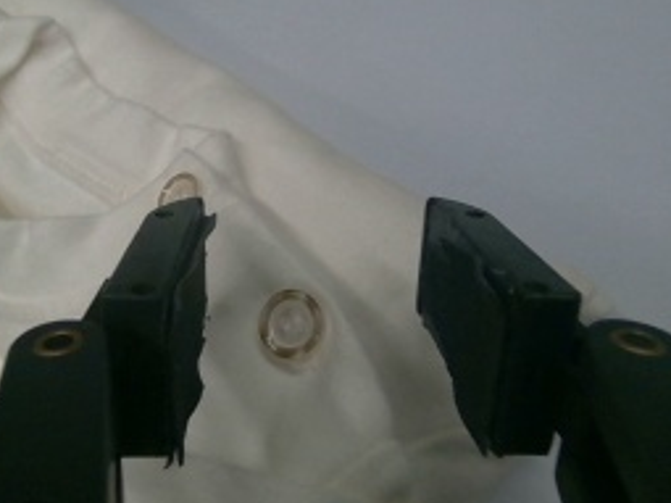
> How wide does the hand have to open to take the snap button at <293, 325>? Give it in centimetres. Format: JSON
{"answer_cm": 1.3}
